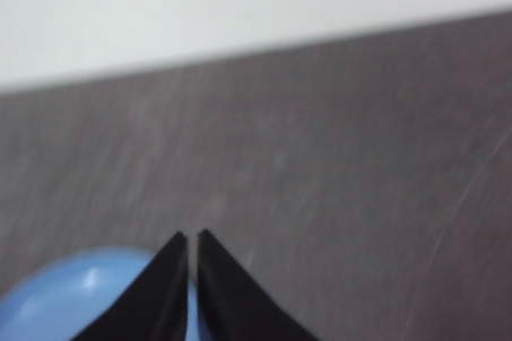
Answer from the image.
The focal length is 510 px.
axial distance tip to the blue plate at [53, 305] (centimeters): 25.4
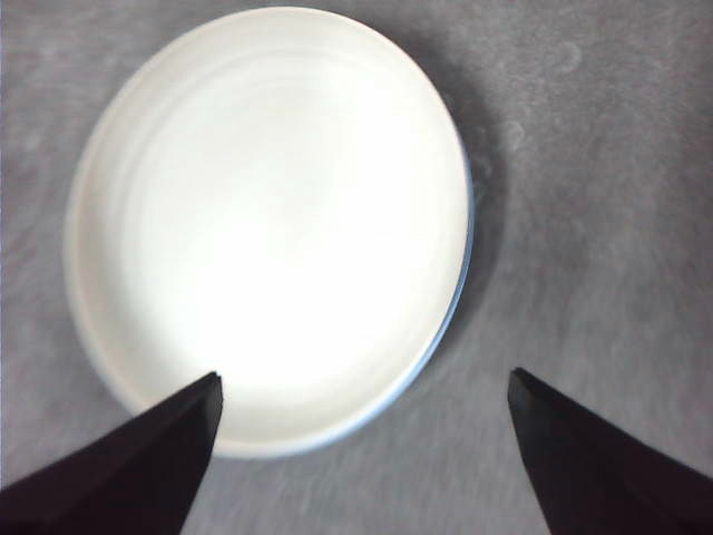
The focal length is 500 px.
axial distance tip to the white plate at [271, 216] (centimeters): 15.0
